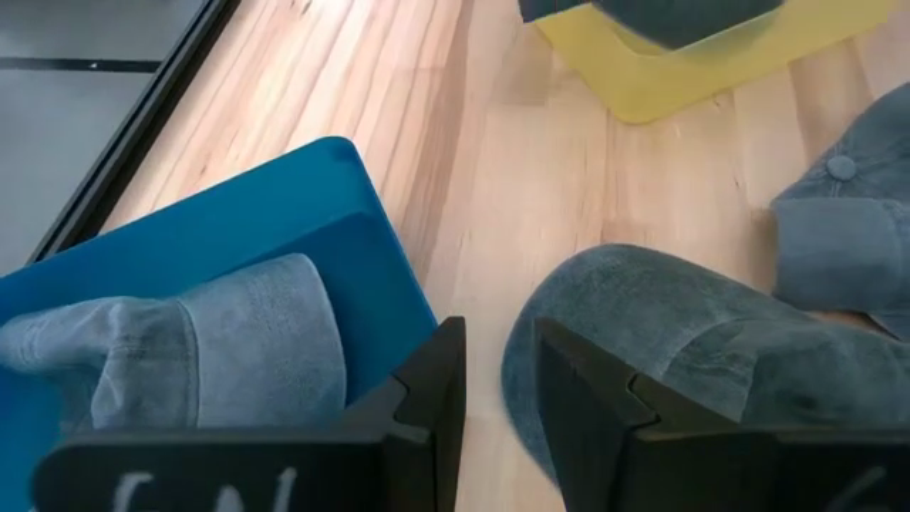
Query: How do I reposition the tool tip sideways and up or down so it's aimed at the grey cap at pixel (219, 356)?
Result: left by 14.0 centimetres, down by 7.7 centimetres
Query: how much left or right till im lined up with the yellow bin at pixel (646, 78)
Result: right by 12.3 centimetres
Query: Identify whether the end effector should move up or down in the wrist image to point at the top button at pixel (842, 165).
Result: up
Query: How far do the fingertips need to slide left or right to match up with the top button at pixel (842, 165)?
Result: right by 23.6 centimetres
Query: Which vertical way does the arm shift, in its camera's picture, to aim straight at the yellow bin at pixel (646, 78)?
Result: up
Query: How far to the left or right of where the gripper is pointing is the blue bin at pixel (299, 206)?
Result: left by 12.1 centimetres
